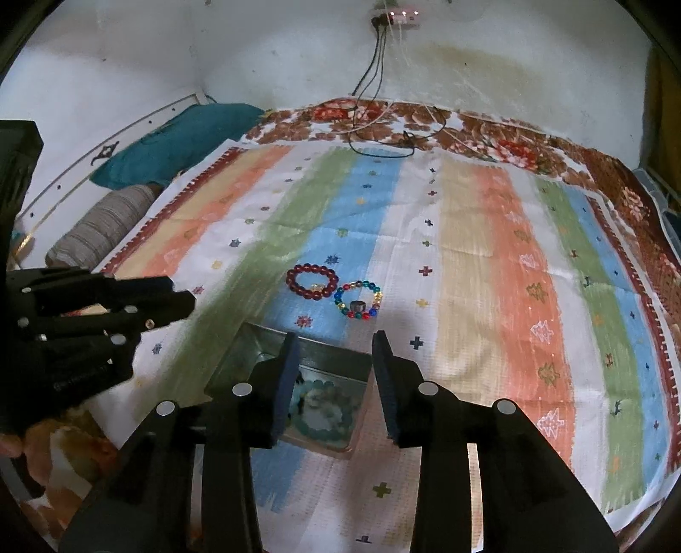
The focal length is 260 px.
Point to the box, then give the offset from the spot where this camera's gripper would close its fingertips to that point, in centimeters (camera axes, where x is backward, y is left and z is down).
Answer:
(256,345), offset (-14.6, 9.4, 3.8)

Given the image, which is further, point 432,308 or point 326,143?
point 326,143

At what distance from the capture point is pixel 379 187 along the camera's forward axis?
0.535 m

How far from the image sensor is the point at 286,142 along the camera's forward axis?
770 mm

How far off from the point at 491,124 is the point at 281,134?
753 millimetres

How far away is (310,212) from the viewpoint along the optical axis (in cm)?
49.1

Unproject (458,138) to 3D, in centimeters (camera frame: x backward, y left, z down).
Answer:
(-68.6, -37.8, -44.5)

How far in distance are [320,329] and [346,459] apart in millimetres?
161

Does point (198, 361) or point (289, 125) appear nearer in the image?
point (198, 361)

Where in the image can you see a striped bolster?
[102,230]

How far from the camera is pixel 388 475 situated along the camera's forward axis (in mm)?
190

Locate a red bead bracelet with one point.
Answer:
(313, 281)

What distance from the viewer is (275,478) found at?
0.191 metres

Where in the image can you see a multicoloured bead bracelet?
(359,300)

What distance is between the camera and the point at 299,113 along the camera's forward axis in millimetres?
891

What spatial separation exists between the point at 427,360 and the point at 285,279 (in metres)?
0.223

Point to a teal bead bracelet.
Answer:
[326, 419]

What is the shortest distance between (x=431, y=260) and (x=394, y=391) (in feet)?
1.076

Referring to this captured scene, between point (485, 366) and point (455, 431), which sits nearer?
point (455, 431)

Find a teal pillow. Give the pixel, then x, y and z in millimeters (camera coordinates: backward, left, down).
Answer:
(170,141), at (-669, 579, -471)

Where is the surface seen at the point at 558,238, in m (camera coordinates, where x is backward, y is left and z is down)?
(-0.401, -0.458, -0.084)

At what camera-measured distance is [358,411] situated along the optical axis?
9.42 inches

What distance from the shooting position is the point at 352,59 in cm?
72.7
